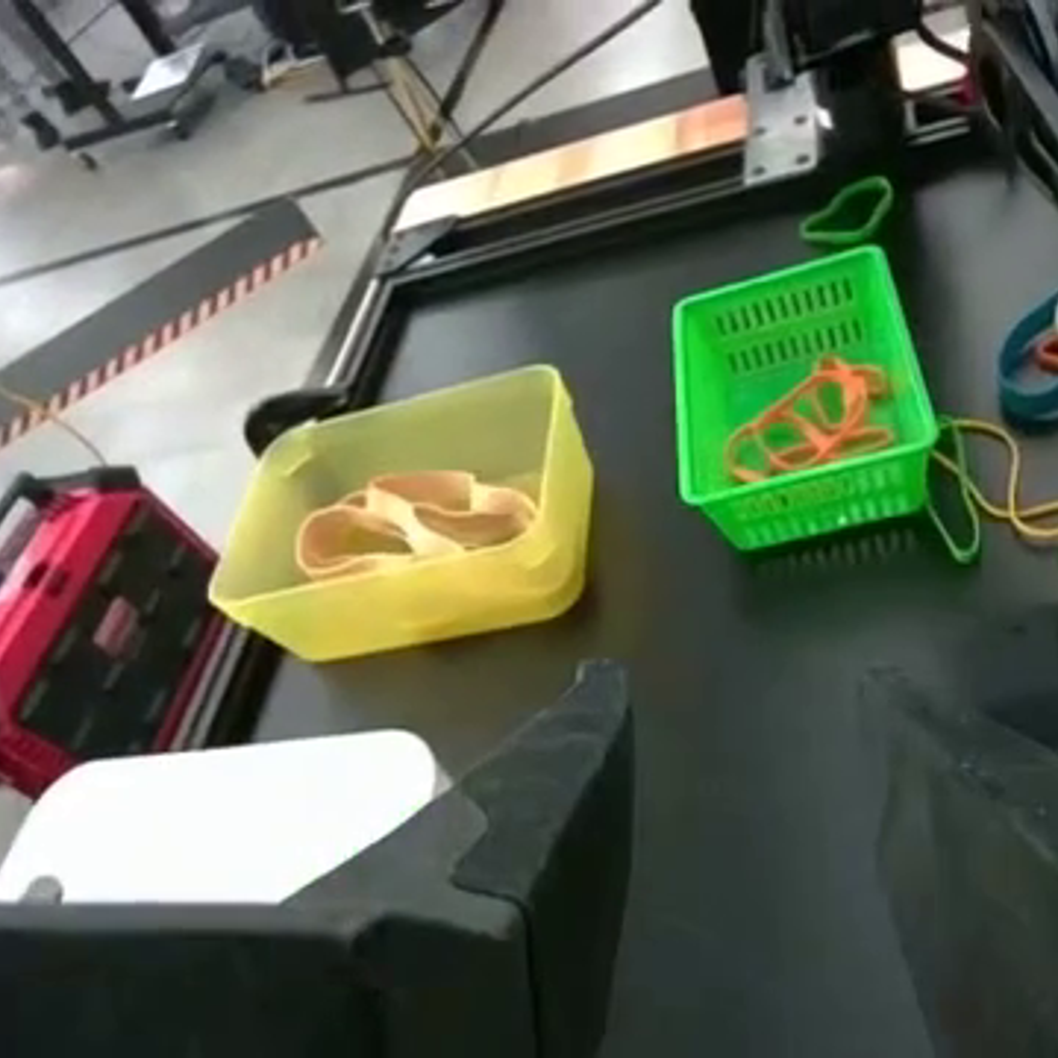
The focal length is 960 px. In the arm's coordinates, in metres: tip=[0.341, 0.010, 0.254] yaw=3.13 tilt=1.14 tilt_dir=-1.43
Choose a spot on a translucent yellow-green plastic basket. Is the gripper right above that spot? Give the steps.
Translucent yellow-green plastic basket: pixel (418, 530)
Where the gripper would land: below the image
Offset right in the image ≈ -0.214 m
Offset up in the image ≈ 0.290 m
Image right, in the arm's axes = (cos(yaw), sin(yaw)) = (cos(3.13), sin(3.13)) = (-1.000, 0.012)
Image up, in the arm's axes = (-sin(yaw), cos(yaw)) = (-0.012, -1.000)
Move = offset right * image right + offset up * image up = -0.214 * (-1.000, 0.012) + 0.290 * (-0.012, -1.000) = (0.211, -0.293) m
Goal = tip + move = (0.341, 0.010) + (0.211, -0.293) = (0.552, -0.283) m
Distance to move = sqrt(0.211^2 + (-0.293)^2) = 0.361 m
Lined up (within 0.02 m)? 0.361 >= 0.02, so no
